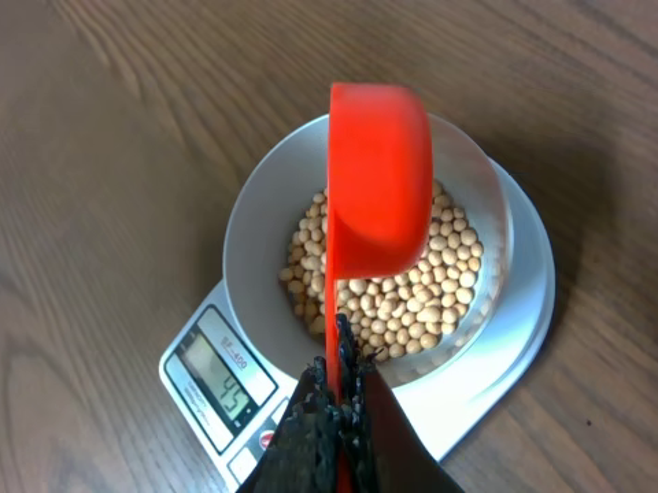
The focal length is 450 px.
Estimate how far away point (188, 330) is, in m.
0.27
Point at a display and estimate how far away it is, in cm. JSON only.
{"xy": [200, 358], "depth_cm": 26.4}
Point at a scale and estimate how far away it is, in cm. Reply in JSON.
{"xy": [230, 390], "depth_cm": 25.1}
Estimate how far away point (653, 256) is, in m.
0.21
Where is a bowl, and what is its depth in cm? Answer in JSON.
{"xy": [288, 177], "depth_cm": 21.2}
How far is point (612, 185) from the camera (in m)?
0.22
